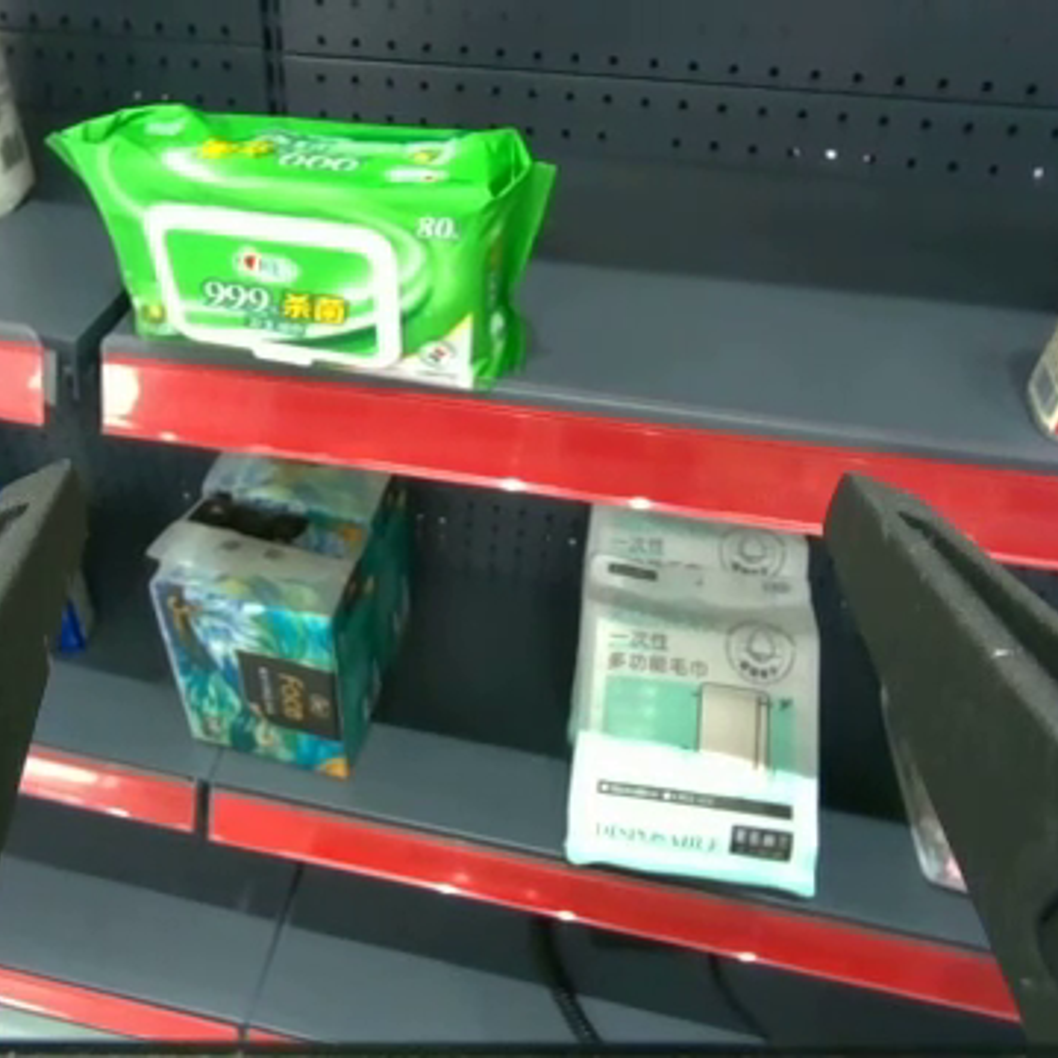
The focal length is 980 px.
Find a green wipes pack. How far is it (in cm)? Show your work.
Pixel: (321, 239)
Edge pixels: (109, 229), (525, 261)
Span in pixels = √((525 - 109)² + (261 - 229)²) = 417 px
Real span ≈ 18.3 cm
Distance = focal length × real span / span in pixels = 980 × 18.3 / 417 = 43.0 cm
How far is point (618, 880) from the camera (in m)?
0.681
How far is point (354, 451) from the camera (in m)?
0.464
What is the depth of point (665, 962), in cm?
98.6
